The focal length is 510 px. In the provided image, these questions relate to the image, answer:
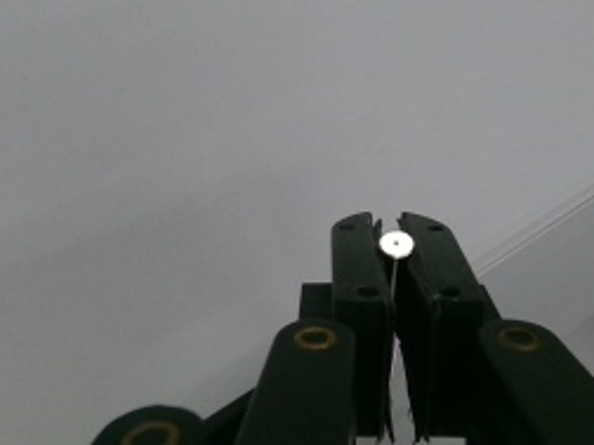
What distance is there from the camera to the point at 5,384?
12.8 centimetres

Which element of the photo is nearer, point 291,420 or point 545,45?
point 291,420

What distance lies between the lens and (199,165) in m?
0.157

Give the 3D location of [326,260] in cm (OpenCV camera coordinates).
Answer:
(0.9, 1.1, 15.2)

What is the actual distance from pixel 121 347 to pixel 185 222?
0.038 metres

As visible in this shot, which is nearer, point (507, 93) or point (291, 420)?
point (291, 420)

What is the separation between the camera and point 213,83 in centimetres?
16.9

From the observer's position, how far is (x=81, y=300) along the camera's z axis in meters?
0.138

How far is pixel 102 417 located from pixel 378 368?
8.2cm

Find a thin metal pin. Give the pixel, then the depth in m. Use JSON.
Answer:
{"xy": [397, 243], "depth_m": 0.096}

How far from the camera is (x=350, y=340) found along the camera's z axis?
7.1 cm

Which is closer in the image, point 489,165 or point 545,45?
point 489,165

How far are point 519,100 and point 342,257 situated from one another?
0.133 metres

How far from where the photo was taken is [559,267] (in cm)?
16.3

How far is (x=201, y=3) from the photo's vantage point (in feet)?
0.593

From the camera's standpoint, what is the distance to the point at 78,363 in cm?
13.2

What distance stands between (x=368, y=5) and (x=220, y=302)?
0.125 metres

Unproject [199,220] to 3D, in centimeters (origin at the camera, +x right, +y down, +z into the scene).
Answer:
(-2.8, -0.1, 15.1)
